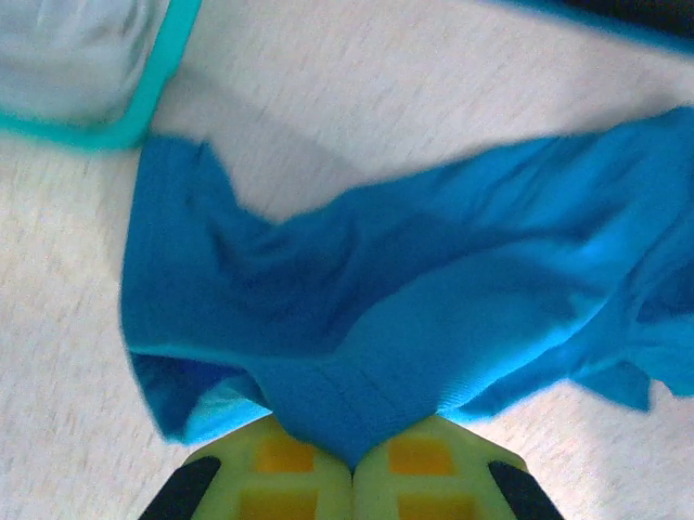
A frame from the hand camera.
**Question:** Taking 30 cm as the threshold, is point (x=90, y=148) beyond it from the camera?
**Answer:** no

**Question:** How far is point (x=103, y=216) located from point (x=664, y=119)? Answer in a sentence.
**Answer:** Taking depth into account, point (x=103, y=216) and point (x=664, y=119) are 53.4 cm apart.

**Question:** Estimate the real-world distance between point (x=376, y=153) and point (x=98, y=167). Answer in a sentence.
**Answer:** Measured in 3D, the distance from point (x=376, y=153) to point (x=98, y=167) is 23.0 cm.

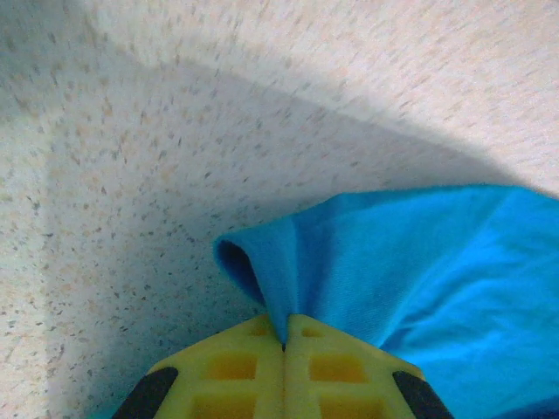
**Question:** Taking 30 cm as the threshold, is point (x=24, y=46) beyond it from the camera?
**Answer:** no

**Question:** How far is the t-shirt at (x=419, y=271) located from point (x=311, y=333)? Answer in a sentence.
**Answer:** Taking depth into account, the t-shirt at (x=419, y=271) and point (x=311, y=333) are 14.9 cm apart.

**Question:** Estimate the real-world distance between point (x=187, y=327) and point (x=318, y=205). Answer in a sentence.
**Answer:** Measured in 3D, the distance from point (x=187, y=327) to point (x=318, y=205) is 10.9 cm.

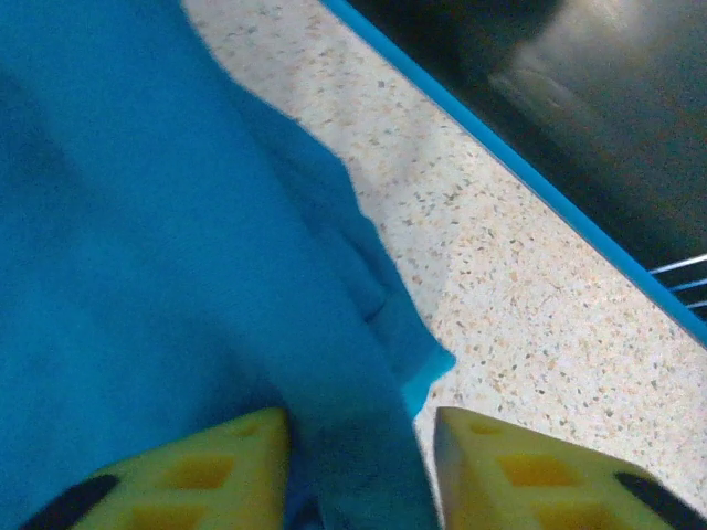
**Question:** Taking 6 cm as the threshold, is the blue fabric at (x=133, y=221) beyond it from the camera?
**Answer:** yes

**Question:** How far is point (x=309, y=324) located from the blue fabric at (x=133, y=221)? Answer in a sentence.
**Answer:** Taking depth into account, point (x=309, y=324) and the blue fabric at (x=133, y=221) are 4.6 cm apart.

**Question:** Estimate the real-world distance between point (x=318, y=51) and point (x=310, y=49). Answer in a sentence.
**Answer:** Measured in 3D, the distance from point (x=318, y=51) to point (x=310, y=49) is 0.3 cm.

